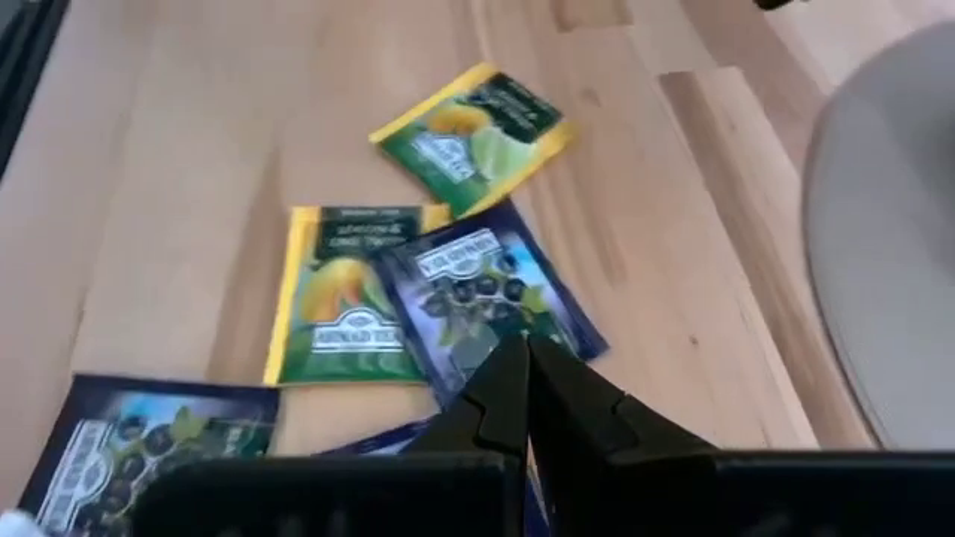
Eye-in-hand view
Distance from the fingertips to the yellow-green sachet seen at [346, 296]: 9.9 cm.
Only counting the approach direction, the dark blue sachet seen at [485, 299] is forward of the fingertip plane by 7.4 cm.
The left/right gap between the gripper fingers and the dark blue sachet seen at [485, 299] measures 1.0 cm left.
